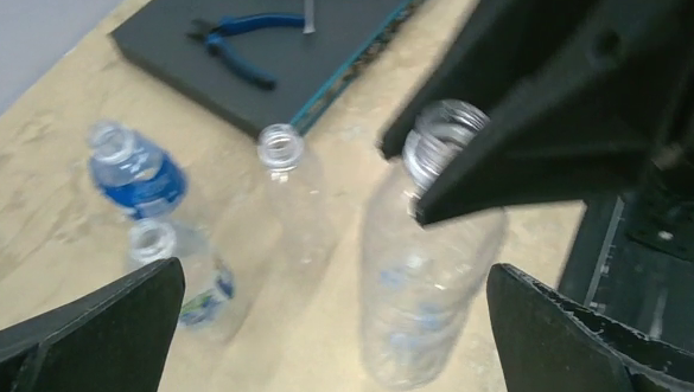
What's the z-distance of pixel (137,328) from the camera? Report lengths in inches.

The camera sees pixel (137,328) at a depth of 4.7 in.

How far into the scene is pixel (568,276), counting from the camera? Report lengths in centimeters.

The estimated depth of pixel (568,276) from the camera is 53.8 cm.

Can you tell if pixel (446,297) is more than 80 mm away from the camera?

Yes

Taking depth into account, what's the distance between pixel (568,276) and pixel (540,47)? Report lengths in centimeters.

In the real scene, pixel (568,276) and pixel (540,47) are separated by 40.6 cm, point to point.

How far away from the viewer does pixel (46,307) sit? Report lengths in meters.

The range from the camera to pixel (46,307) is 0.542 m.

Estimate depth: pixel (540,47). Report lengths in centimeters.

In camera coordinates, pixel (540,47) has a depth of 19.4 cm.

